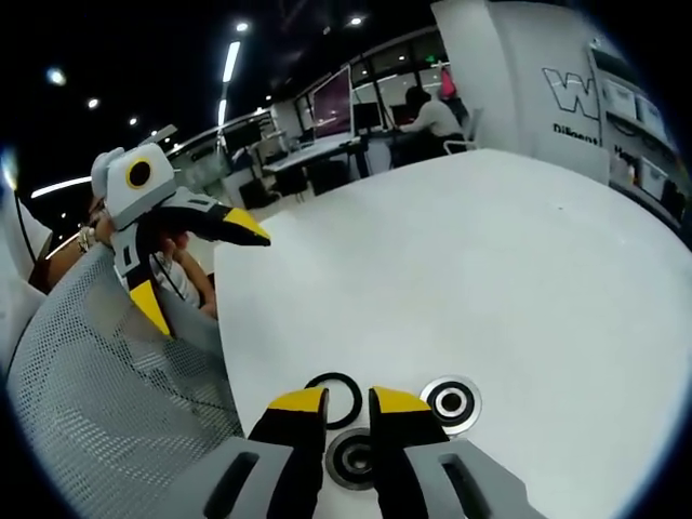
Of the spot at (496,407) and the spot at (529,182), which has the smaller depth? spot at (496,407)
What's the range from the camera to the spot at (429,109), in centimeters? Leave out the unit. 153.5
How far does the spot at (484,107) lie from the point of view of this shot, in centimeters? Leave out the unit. 142.4
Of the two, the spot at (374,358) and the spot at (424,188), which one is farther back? spot at (424,188)
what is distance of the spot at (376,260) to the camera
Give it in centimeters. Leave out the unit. 28.1
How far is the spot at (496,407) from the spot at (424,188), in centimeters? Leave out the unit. 44.8
